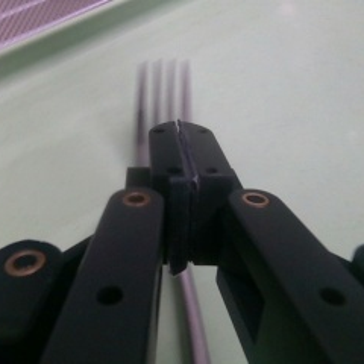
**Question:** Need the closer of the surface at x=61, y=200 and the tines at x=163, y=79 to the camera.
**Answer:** It's the surface at x=61, y=200.

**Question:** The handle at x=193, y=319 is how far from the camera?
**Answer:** Roughly 12.5 centimetres.

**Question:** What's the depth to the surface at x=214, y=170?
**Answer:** Looks like 8.6 centimetres.

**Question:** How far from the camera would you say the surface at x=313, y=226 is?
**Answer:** Its depth is about 14.8 centimetres.

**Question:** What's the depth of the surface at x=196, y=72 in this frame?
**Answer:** Depth: 15.0 centimetres.

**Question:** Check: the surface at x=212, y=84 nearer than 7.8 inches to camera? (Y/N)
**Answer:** Y.

